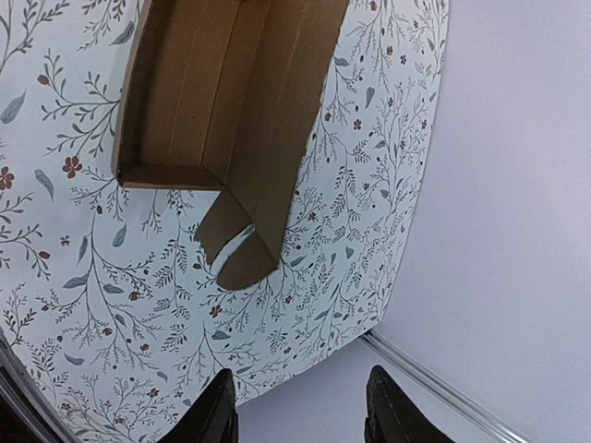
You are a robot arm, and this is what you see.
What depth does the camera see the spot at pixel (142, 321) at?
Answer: 32.0 centimeters
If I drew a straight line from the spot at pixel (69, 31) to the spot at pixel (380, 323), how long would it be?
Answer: 83.2 centimeters
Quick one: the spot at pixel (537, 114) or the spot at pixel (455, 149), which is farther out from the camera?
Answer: the spot at pixel (455, 149)
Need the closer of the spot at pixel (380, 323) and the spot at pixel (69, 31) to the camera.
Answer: the spot at pixel (69, 31)
